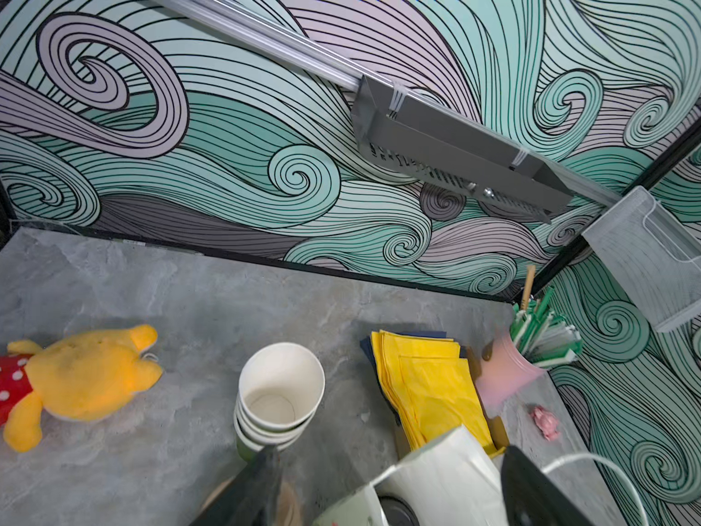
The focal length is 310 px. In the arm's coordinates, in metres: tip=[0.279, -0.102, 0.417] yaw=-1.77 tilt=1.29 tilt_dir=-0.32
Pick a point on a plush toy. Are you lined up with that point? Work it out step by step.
Plush toy: pixel (82, 378)
Where the gripper would land, going straight down: below the picture
Gap right in the picture ≈ -0.233 m
Gap up in the picture ≈ 0.151 m
Picture right, in the arm's axes = (cos(yaw), sin(yaw)) = (cos(-1.77), sin(-1.77)) = (-0.198, -0.980)
Picture up, in the arm's axes = (-sin(yaw), cos(yaw)) = (0.980, -0.198)
Move = gap right × picture right + gap up × picture up = -0.233 × (-0.198, -0.980) + 0.151 × (0.980, -0.198) = (0.194, 0.198) m
Target = tip + move = (0.279, -0.102) + (0.194, 0.198) = (0.473, 0.096) m
Distance to move = √(0.194² + 0.198²) = 0.277 m
Lined up (within 0.02 m)? 0.277 ≥ 0.02, so no
